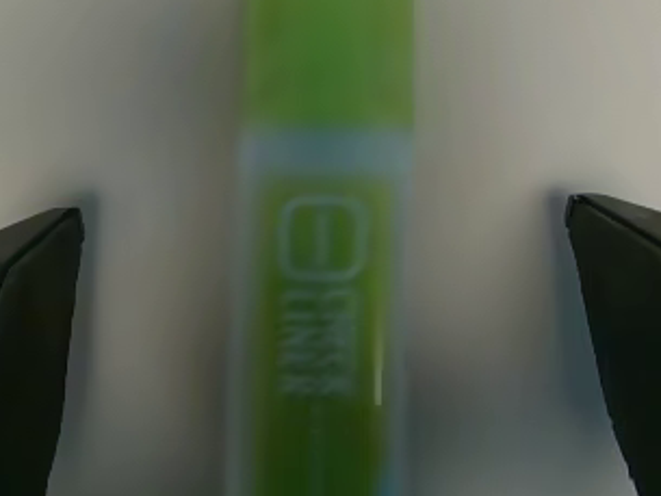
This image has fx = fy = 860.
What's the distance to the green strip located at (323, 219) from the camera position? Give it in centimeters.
11.6 cm
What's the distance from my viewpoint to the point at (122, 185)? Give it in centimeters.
12.5 cm
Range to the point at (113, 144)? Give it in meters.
0.125 m
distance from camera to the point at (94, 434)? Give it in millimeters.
123 mm
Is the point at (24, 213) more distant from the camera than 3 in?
yes
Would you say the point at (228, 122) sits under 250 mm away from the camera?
yes
